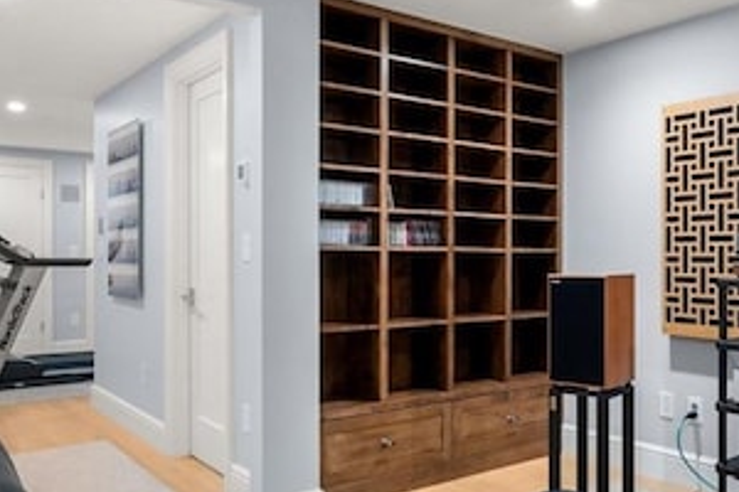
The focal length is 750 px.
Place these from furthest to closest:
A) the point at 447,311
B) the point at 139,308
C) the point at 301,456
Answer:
the point at 139,308 → the point at 447,311 → the point at 301,456

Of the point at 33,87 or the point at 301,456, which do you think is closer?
the point at 301,456

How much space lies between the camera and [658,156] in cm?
379

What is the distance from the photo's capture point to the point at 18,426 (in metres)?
5.72

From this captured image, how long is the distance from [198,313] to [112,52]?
1.68 meters

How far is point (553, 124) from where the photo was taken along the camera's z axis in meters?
4.45

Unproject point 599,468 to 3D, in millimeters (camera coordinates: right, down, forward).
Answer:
(896, 865, 2819)

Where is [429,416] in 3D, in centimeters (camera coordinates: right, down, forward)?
(33, 88, 391)

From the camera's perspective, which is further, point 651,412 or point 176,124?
point 176,124

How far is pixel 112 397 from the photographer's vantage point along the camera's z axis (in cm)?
579

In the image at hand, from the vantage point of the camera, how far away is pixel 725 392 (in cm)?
288

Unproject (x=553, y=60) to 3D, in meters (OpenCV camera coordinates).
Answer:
(1.13, -1.14, 4.47)

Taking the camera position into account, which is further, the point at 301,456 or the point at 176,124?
the point at 176,124

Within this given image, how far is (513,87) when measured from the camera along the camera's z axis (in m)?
4.33

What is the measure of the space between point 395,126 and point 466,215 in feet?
2.22

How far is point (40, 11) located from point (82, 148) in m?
5.29

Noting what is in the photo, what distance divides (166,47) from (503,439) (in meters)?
2.98

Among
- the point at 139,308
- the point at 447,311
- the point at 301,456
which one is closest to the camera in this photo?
the point at 301,456

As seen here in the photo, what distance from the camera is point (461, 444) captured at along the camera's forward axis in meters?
4.02

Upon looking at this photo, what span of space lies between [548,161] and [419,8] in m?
1.32

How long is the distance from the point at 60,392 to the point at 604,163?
505cm

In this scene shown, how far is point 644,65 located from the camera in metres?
3.91

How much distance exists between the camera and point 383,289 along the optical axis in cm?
386
